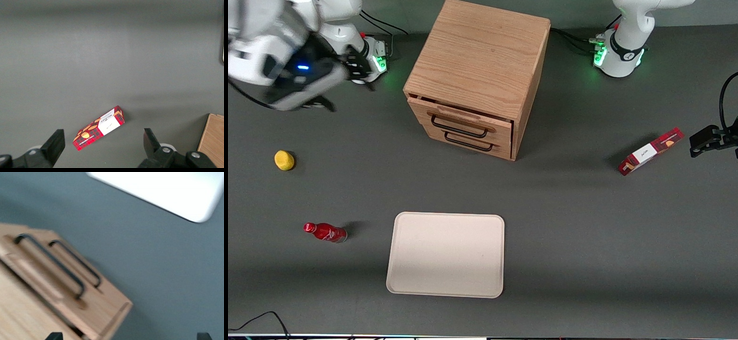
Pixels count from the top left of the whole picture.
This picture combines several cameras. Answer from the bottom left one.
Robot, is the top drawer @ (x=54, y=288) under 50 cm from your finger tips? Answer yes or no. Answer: Yes
